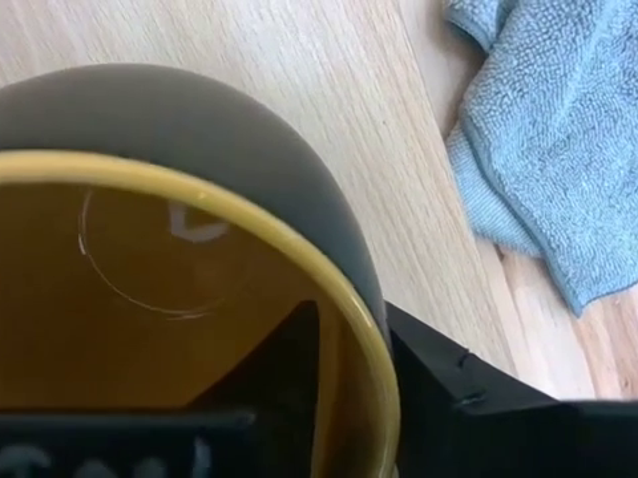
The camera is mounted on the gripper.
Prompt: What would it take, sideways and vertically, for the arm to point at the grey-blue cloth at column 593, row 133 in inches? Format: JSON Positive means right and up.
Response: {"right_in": 5.5, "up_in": 1.2}

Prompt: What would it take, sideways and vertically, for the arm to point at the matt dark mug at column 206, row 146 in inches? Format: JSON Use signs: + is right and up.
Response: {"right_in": -1.0, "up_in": 1.8}

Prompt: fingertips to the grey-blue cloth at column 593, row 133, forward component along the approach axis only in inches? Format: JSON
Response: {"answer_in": 5.1}

